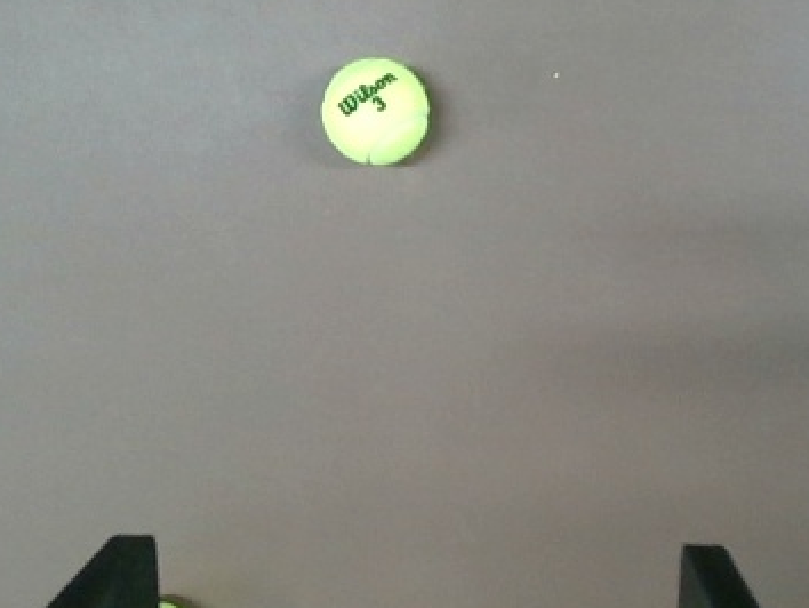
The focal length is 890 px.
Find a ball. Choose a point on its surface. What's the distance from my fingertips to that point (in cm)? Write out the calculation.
Where the fingertips would meet: at (420, 594), depth ≈ 16.4 cm
Ball: at (373, 106), depth ≈ 54.7 cm
Forward = object depth − fingertip depth = 54.7 − 16.4 = 38.3 cm
Right of the fingertips ≈ -5.3 cm
Down from the fingertips ≈ -15.7 cm
Straight-line distance = √(forward² + right² + down²) = √(38.3² + (-5.3)² + (-15.7)²) = 41.7 cm
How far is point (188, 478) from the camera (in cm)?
64.9
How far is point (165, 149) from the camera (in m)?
0.615
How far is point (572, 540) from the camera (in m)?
0.652
